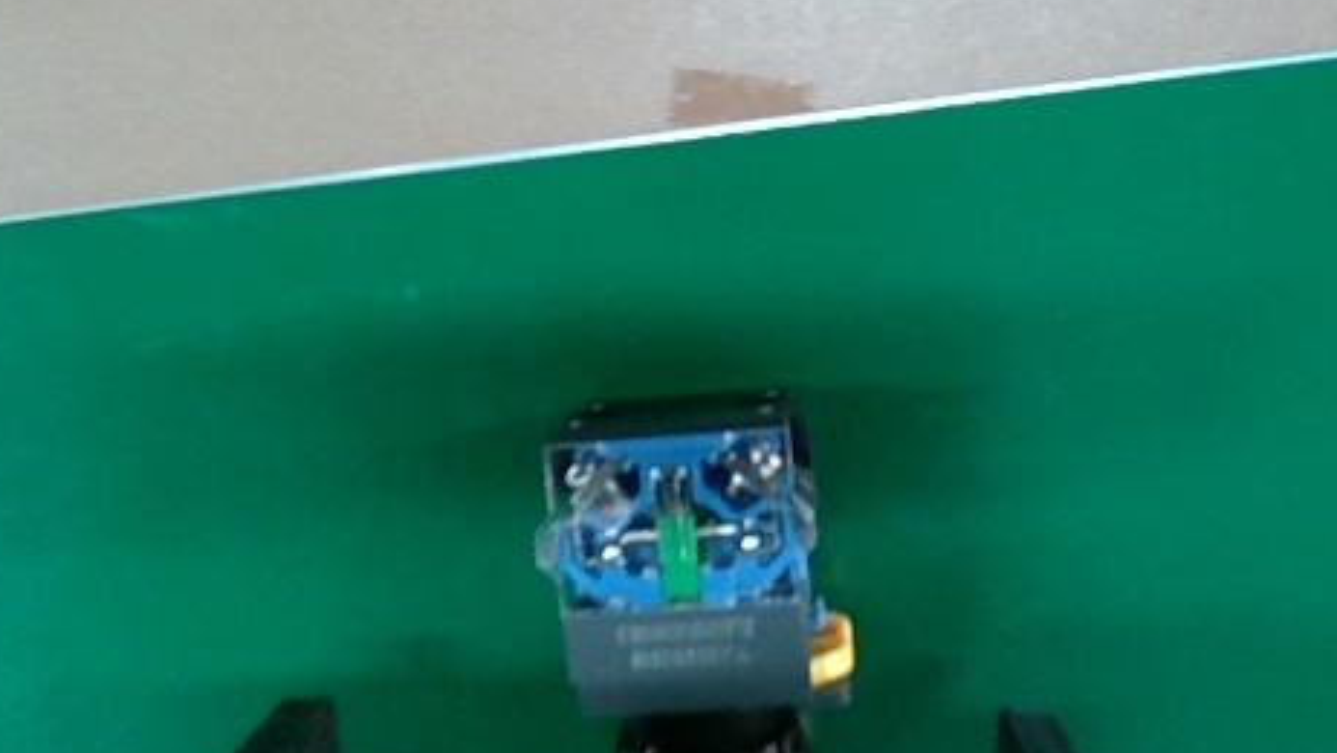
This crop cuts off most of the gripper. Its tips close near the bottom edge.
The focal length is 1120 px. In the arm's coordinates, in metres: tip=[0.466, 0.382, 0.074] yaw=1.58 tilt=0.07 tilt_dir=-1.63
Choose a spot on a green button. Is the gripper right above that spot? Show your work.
Green button: at (681, 629)
Going straight down, the gripper lands at: (677, 737)
Gap right in the image ~ 0.003 m
Gap up in the image ~ 0.022 m
Image right, in the arm's axes = (cos(yaw), sin(yaw)) = (cos(1.58), sin(1.58)) = (-0.009, 1.000)
Image up, in the arm's axes = (-sin(yaw), cos(yaw)) = (-1.000, -0.009)
Move = gap right * image right + gap up * image up = 0.003 * (-0.009, 1.000) + 0.022 * (-1.000, -0.009) = (-0.022, 0.003) m
Target = tip + move = (0.466, 0.382) + (-0.022, 0.003) = (0.444, 0.385) m
Length of the move = sqrt((-0.022)**2 + 0.003**2) = 0.022 m
Lined up (within 0.02 m)? 0.022 >= 0.02, so no
